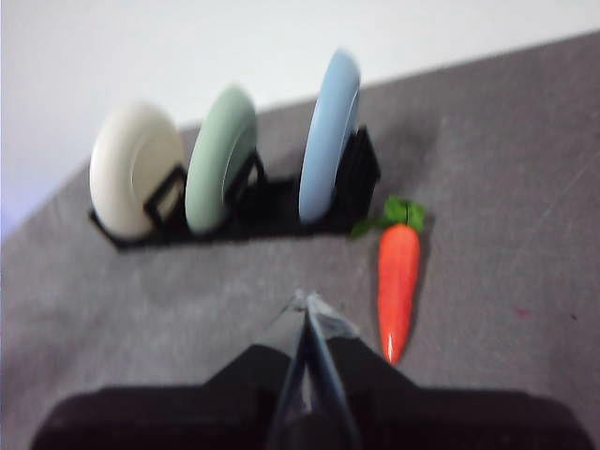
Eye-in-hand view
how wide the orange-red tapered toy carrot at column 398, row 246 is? 0.031 m
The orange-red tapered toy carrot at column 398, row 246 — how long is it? 0.134 m
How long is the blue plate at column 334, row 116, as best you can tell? 0.177 m
